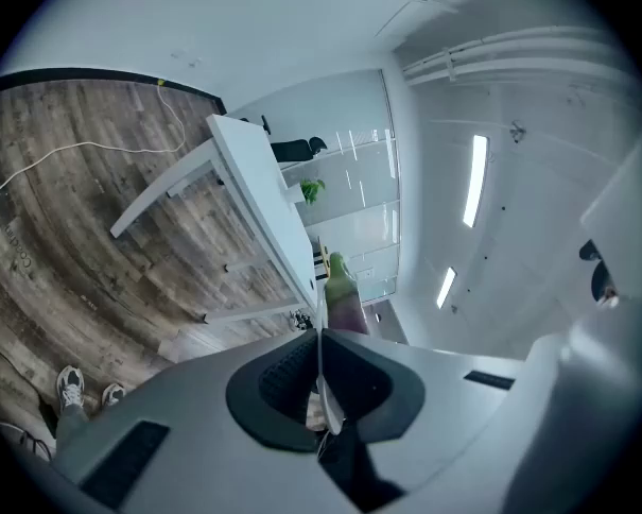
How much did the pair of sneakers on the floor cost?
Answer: Can't tell from the photo.
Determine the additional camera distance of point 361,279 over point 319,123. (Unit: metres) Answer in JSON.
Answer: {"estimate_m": 2.25}
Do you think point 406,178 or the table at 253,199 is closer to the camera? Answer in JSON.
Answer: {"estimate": "table at 253,199"}
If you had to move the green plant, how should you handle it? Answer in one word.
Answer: Gently
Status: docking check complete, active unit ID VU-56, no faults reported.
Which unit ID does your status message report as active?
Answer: Unit ID VU-56.
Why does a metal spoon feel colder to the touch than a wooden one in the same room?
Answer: Metal conducts heat away from the skin faster than wood does.
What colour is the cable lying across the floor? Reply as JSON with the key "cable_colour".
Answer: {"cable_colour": "white"}
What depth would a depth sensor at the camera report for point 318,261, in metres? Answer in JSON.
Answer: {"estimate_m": 3.17}
